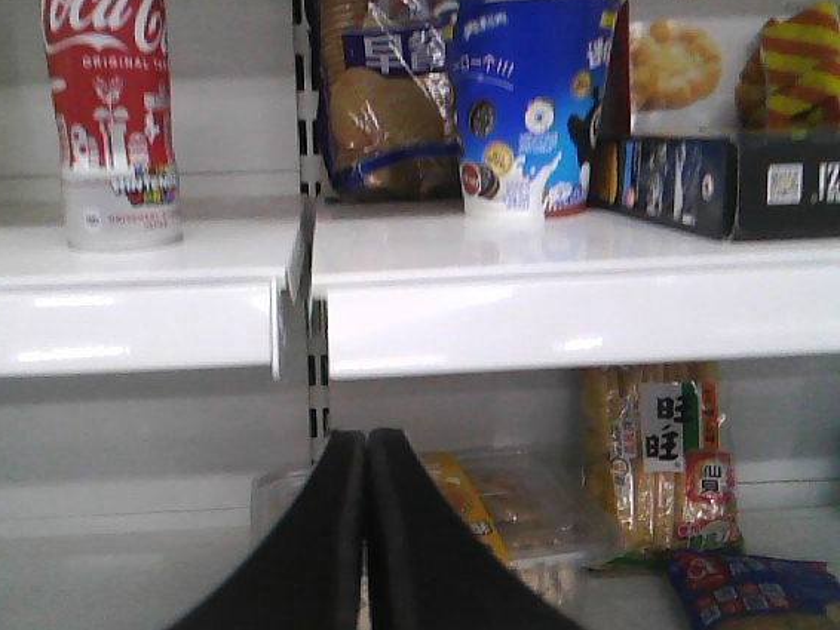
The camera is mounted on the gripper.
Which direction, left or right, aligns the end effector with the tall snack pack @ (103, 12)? Left.
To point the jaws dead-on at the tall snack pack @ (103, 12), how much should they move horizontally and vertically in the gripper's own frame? Left: 10.5 cm, then up: 7.4 cm.
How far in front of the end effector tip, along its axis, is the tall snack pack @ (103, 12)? 22.2 cm.
